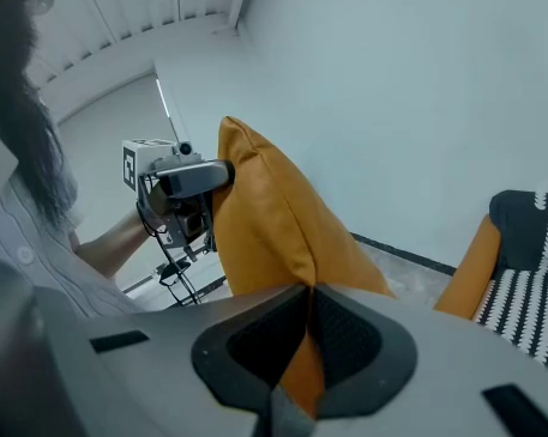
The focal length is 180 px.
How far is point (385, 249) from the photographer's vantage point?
133.9 cm

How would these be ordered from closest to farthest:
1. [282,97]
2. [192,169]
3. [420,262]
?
1. [192,169]
2. [420,262]
3. [282,97]

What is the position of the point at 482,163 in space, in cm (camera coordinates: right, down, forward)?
(85.3, -20.8, 42.0)

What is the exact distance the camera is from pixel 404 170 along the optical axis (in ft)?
2.723

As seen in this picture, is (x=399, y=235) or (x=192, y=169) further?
(x=399, y=235)

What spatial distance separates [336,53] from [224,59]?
1.489 m

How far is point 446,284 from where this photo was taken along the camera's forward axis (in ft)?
2.705

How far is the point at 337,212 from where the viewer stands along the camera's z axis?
1.731 m

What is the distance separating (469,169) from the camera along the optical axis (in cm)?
48.9

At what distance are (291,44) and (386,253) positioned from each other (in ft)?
6.232

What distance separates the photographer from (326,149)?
136.9 centimetres

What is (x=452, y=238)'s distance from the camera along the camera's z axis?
28.66 inches

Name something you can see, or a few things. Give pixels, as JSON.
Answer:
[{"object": "pillow", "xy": [266, 226]}]

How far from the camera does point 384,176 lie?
3.238 feet

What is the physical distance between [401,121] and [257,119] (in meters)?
1.599

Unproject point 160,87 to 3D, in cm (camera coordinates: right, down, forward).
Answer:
(-130.6, -133.5, 157.7)

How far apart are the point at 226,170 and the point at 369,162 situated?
1.143 meters

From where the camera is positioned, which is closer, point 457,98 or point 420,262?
point 457,98
